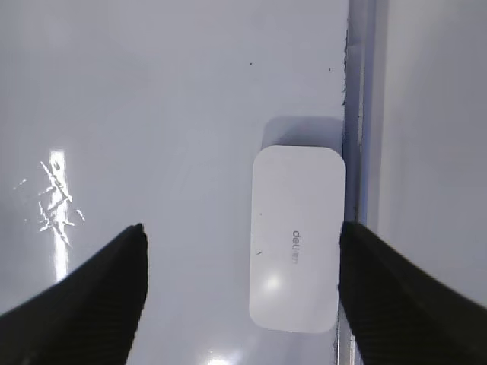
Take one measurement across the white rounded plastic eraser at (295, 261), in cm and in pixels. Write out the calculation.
Actual size: about 13.0 cm
Opposite edges: (292, 331), (300, 147)
Apparent size = sqrt((300 - 292)^2 + (331 - 147)^2) = 184 px
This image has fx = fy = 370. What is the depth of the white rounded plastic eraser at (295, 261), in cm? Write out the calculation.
Distance = focal length * actual size / apparent size = 370 * 13.0 / 184 = 26.1 cm
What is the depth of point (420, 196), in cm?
27.1
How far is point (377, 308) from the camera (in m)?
0.091
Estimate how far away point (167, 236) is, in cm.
29.2
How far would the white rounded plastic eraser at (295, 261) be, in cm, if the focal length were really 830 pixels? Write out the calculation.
Distance = focal length * actual size / apparent size = 830 * 13.0 / 184 = 58.6 cm
